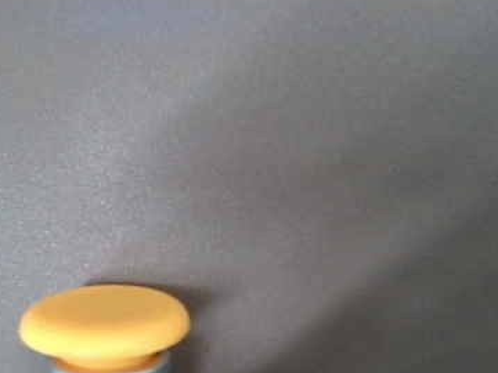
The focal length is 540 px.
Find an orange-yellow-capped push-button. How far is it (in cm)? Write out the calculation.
Pixel: (98, 329)
Endpoints: (20, 330), (187, 330)
Size in pixels = 187 − 20 = 167 px
Actual size ≈ 4.0 cm
Distance from the camera = focal length × actual size ÷ size in pixels = 540 × 4.0 ÷ 167 = 12.9 cm
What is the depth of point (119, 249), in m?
0.147
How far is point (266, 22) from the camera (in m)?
0.133
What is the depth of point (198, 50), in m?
0.136
